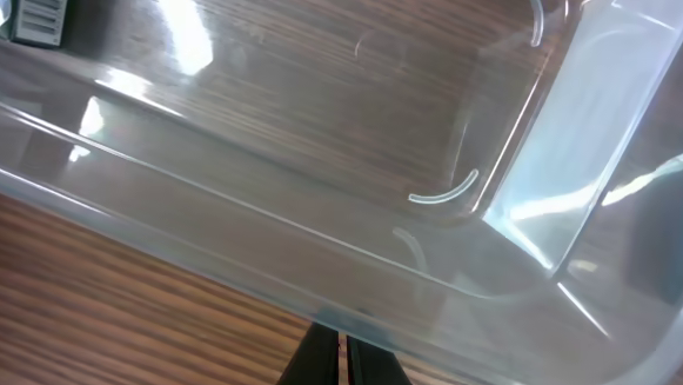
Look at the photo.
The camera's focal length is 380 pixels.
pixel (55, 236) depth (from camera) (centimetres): 18
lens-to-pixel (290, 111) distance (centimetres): 16
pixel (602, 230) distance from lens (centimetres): 17
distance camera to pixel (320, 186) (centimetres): 17
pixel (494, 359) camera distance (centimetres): 18
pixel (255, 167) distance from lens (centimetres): 17
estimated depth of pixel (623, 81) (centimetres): 16
